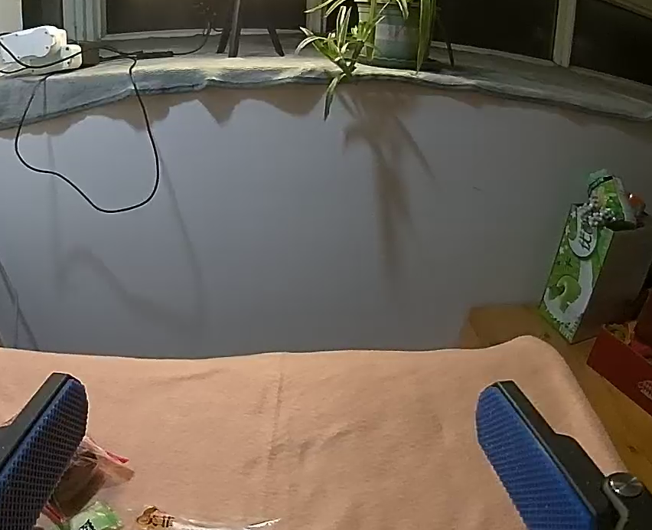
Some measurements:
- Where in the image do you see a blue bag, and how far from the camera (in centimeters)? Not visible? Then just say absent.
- absent
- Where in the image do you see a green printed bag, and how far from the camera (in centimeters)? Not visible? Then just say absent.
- (581, 262), 77.0 centimeters
